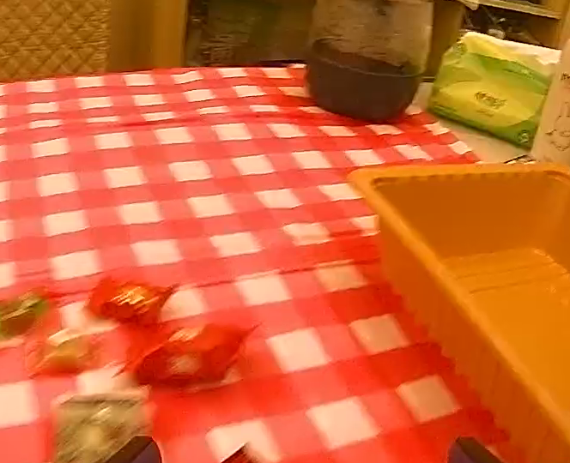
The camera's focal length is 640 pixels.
The surface at (437,11) is at a depth of 130.0 cm.
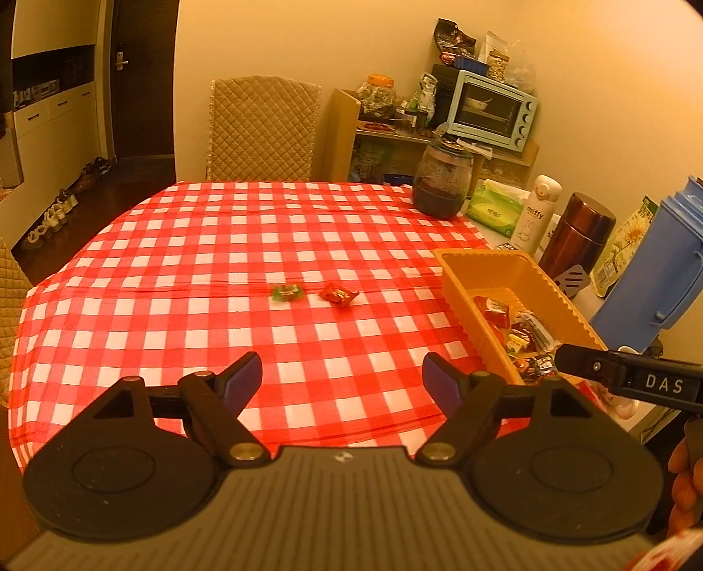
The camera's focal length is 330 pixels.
The surface at (175,66) is at a depth of 107.1 cm.
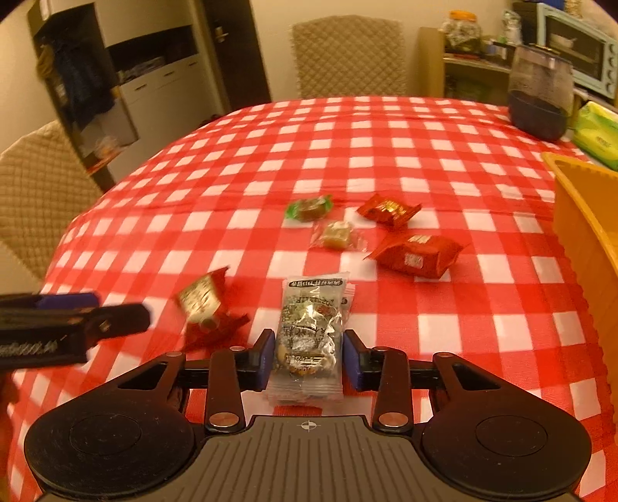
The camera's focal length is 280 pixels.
The surface at (94,311) is at a depth of 12.2 cm.
